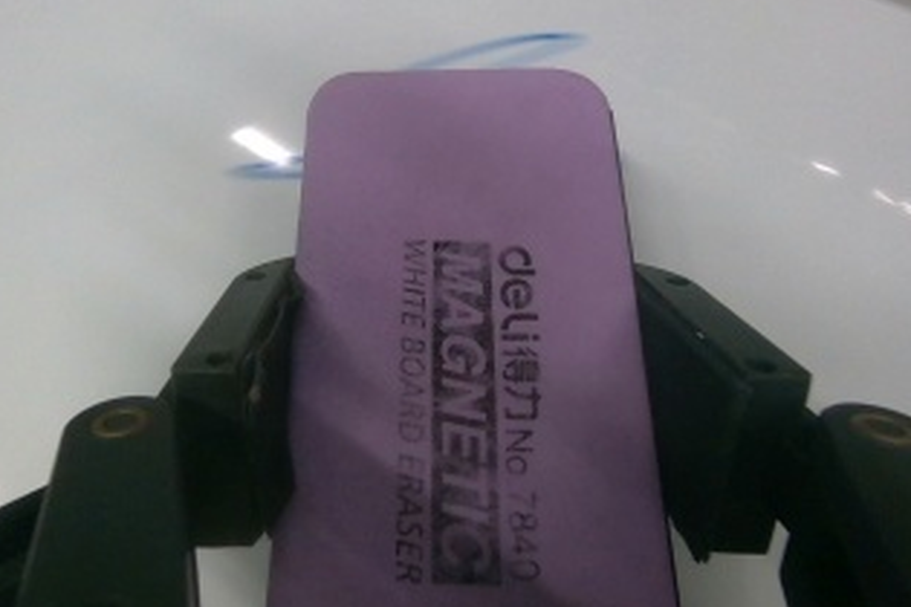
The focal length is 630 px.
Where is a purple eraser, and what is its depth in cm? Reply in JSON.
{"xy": [475, 513], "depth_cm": 7.4}
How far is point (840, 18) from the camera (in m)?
0.143
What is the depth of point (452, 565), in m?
0.073
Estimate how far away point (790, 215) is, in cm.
12.6
